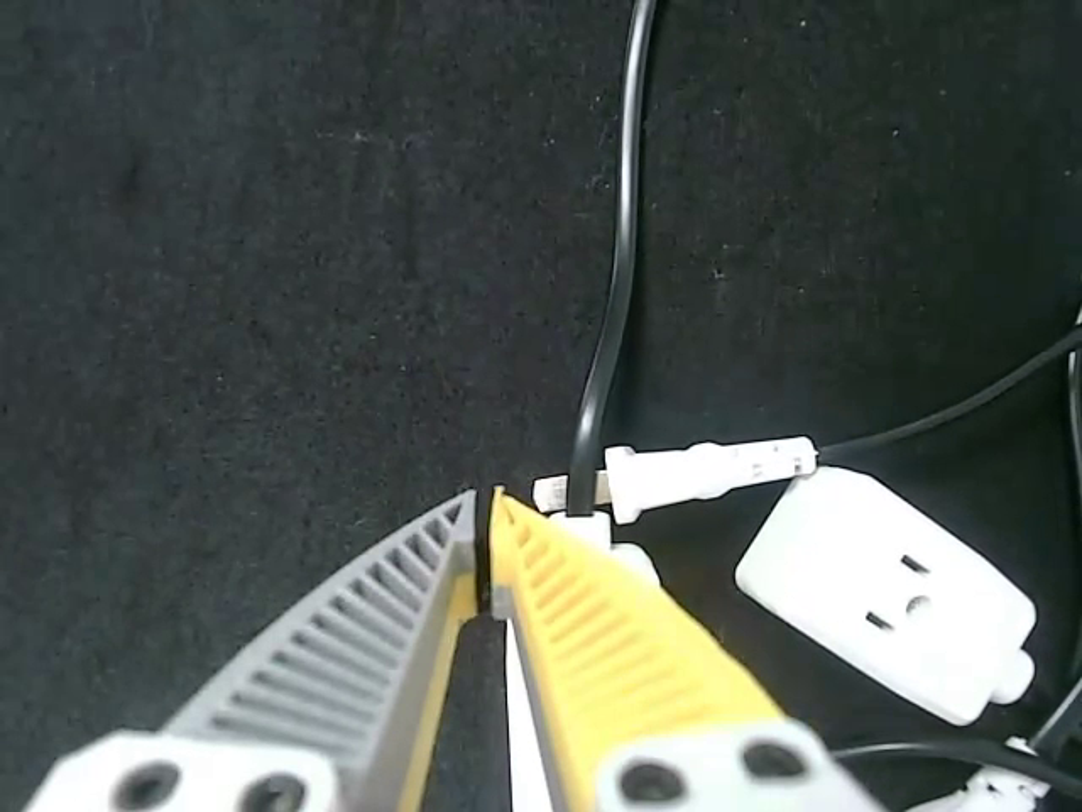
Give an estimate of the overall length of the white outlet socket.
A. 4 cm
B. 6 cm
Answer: B. 6 cm
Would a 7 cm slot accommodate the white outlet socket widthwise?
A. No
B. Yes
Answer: B. Yes
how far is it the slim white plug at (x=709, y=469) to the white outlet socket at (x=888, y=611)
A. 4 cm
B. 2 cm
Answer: A. 4 cm
